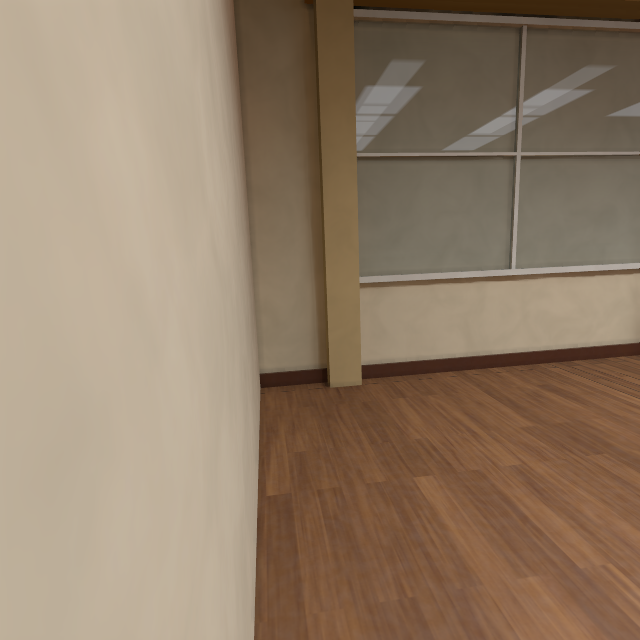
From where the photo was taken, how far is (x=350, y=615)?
1190 millimetres

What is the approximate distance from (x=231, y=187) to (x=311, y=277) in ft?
6.02

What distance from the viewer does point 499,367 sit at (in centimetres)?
354.6

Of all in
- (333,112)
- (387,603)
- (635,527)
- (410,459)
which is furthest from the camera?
(333,112)

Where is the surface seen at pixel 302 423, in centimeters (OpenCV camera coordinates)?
(-11.7, 68.9, 254.6)

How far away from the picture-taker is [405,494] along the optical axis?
1766 mm

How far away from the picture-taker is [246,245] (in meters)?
2.34

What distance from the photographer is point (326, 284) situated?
9.994ft

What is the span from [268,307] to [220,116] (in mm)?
2128

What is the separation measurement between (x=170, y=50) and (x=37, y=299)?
466mm

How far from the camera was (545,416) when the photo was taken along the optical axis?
2503 mm

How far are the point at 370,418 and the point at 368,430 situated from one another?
0.18 meters

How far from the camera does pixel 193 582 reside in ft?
1.40

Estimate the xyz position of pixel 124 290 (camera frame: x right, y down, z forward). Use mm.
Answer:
(-141, -21, 276)

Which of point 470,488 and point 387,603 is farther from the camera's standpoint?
point 470,488

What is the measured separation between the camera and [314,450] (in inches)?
86.29

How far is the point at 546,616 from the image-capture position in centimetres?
116.1

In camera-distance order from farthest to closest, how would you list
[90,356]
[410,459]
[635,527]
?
[410,459]
[635,527]
[90,356]

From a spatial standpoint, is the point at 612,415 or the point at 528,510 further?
the point at 612,415

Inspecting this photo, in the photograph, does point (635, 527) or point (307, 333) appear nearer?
point (635, 527)

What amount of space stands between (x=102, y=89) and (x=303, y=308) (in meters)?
2.98

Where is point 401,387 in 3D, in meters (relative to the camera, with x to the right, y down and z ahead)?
(0.669, 0.554, 3.135)

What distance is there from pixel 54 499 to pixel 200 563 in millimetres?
368
